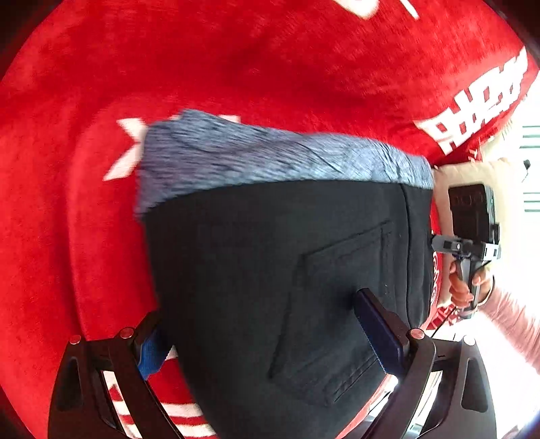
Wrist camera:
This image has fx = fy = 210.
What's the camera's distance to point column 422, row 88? approx. 4.8 inches
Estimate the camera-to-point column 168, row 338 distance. approx. 3.1 inches
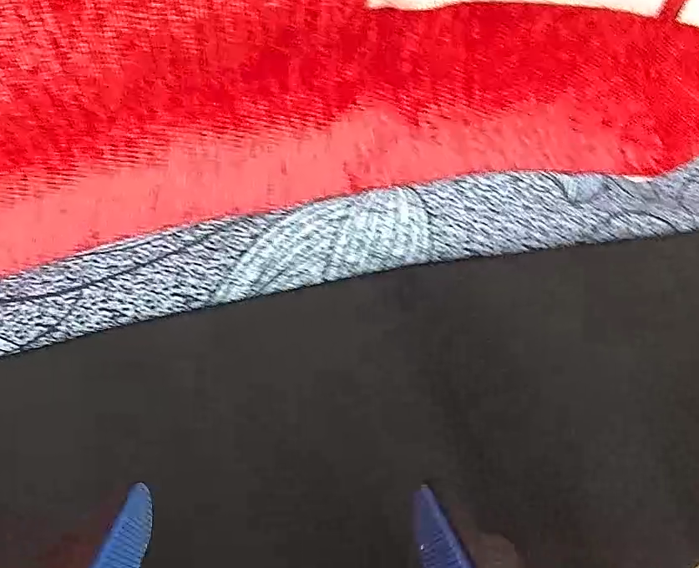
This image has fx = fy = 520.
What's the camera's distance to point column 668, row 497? approx. 5.8 inches
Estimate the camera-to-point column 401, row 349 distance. approx. 6.5 inches
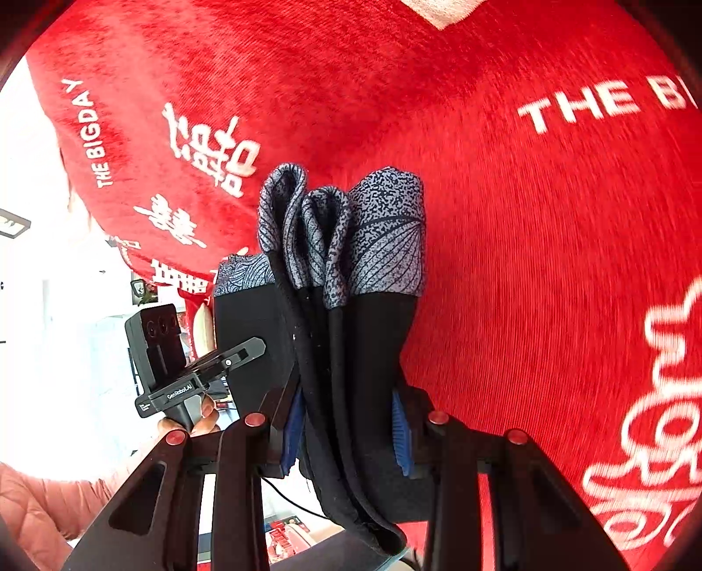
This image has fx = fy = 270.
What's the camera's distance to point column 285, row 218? approx. 3.9 inches
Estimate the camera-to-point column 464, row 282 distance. approx. 6.9 inches
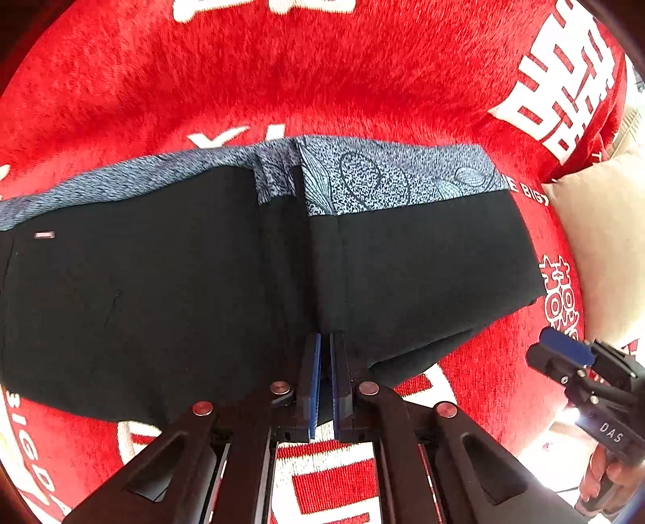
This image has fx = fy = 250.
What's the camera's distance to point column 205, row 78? approx. 5.9 inches
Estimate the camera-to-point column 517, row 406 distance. approx. 7.2 inches
